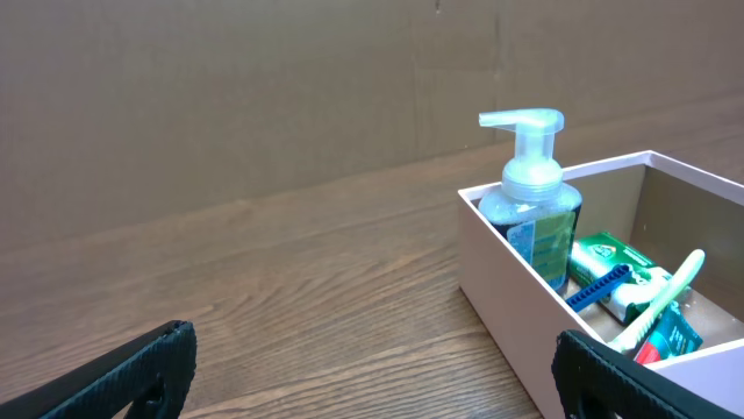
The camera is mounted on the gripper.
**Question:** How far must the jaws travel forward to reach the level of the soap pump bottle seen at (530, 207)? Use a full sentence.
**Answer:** Looking down the gripper's axis, the fingertips are behind the soap pump bottle seen at (530, 207) by 18.1 centimetres.

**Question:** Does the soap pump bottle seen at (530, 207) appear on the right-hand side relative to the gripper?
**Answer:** Yes

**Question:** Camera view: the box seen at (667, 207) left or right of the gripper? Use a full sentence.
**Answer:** From the hand's current position, the box seen at (667, 207) is to the right.

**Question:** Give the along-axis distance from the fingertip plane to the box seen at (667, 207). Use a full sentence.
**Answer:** For the fingertips to be even with the box seen at (667, 207), the arm must advance 22.7 centimetres.

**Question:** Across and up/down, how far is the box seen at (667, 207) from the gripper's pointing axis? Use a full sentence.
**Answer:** To center the box seen at (667, 207) on the tool axis, the gripper moves 26.0 centimetres right and 7.1 centimetres down.

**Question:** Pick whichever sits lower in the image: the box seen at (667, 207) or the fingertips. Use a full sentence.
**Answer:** The fingertips are lower in the image.

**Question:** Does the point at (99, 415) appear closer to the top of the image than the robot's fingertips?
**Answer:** No.

